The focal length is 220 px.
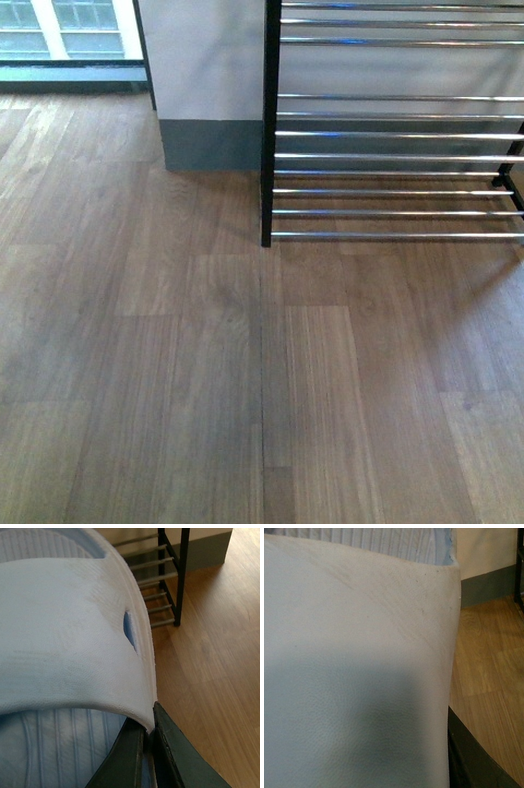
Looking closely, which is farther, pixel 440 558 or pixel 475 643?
pixel 475 643

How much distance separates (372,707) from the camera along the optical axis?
0.06 metres

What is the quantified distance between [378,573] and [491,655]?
0.59 meters

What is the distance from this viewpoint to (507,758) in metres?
0.43

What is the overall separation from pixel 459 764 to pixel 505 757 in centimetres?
46.7

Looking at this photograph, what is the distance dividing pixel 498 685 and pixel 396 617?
0.54 meters

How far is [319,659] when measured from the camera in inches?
2.47

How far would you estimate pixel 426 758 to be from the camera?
0.06m

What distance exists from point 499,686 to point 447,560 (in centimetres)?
52.3

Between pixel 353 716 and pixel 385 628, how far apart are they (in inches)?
1.05

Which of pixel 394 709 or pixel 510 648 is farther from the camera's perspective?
pixel 510 648

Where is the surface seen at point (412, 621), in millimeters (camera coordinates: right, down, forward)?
(6, -11, 66)

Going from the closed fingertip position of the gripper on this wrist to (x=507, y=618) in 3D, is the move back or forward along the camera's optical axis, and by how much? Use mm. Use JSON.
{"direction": "forward", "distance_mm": 531}

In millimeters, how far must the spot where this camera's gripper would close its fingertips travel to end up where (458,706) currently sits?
475

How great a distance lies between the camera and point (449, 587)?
0.239ft

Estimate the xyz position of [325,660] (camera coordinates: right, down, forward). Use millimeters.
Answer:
(-19, 1, 63)

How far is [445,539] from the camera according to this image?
0.08 metres

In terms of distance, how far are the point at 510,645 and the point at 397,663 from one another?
60.8 centimetres

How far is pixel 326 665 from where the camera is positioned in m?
0.06

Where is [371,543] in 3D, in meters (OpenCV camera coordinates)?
(-0.007, -0.039, 0.074)

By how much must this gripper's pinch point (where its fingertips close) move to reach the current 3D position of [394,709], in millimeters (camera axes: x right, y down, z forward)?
(-16, -8, -38)

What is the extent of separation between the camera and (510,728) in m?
0.46

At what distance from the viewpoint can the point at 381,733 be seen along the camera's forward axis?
61 millimetres

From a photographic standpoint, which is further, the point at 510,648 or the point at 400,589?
the point at 510,648

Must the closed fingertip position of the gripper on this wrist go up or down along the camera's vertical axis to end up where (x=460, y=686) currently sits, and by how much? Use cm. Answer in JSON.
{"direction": "down", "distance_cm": 5.4}
